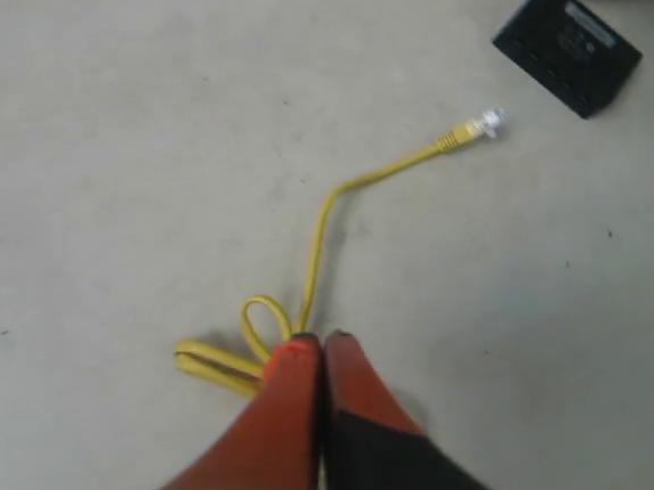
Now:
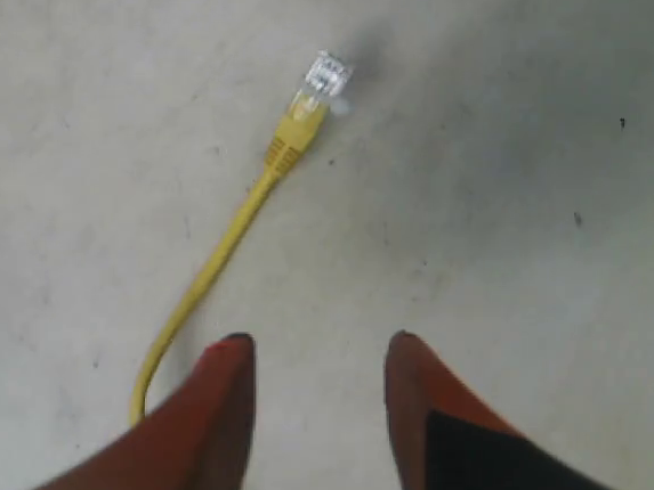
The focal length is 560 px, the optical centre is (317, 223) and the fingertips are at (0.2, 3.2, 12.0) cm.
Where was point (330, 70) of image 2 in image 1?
[495, 114]
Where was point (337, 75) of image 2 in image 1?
[498, 118]
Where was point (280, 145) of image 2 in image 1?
[451, 135]
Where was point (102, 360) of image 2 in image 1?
[307, 181]
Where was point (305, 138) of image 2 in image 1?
[466, 139]
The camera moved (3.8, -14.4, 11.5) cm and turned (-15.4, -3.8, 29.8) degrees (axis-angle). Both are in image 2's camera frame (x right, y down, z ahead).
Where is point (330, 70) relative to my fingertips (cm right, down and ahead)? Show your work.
In image 1: (495, 114)
Lens distortion: small
Corrected for the turn = (495, 114) rotated by (15.4, 3.8, -29.8) degrees = (428, -152)
Parallax in y = -152 − 70 = -222 px
Pixels from centre = -152 − 223 = -375 px
Depth = (focal length × move down − pixels from centre × move ahead) ÷ parallax = (560 × (-14.4) − (-375) × 11.5) ÷ (-222) = (-8064 − (-4312.5)) ÷ (-222) = -3751.5 ÷ (-222) = 16.9 cm
Right of the camera = (x − centre x) × depth ÷ focal length = (330 − 317) × 16.9 ÷ 560 = 0.4 cm
Down from the camera = (y − centre y) × depth ÷ focal length = (70 − 223) × 16.9 ÷ 560 = -4.6 cm
Offset = (right, down, depth) − fingertips = (0.4, -4.6, 16.9) − (0.2, 3.2, 12.0) = (0.2, -7.8, 4.9) cm
Would closing now pinch that exact spot? no
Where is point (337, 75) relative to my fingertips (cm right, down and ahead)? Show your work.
In image 1: (498, 118)
Lens distortion: small
Corrected for the turn = (498, 118) rotated by (15.4, 3.8, -29.8) degrees = (433, -149)
Parallax in y = -149 − 75 = -224 px
Pixels from centre = -149 − 223 = -372 px
Depth = (focal length × move down − pixels from centre × move ahead) ÷ parallax = (560 × (-14.4) − (-372) × 11.5) ÷ (-224) = (-8064 − (-4278)) ÷ (-224) = -3786 ÷ (-224) = 16.9 cm
Right of the camera = (x − centre x) × depth ÷ focal length = (337 − 317) × 16.9 ÷ 560 = 0.6 cm
Down from the camera = (y − centre y) × depth ÷ focal length = (75 − 223) × 16.9 ÷ 560 = -4.5 cm
Offset = (right, down, depth) − fingertips = (0.6, -4.5, 16.9) − (0.2, 3.2, 12.0) = (0.4, -7.7, 4.9) cm
Would closing now pinch that exact spot? no
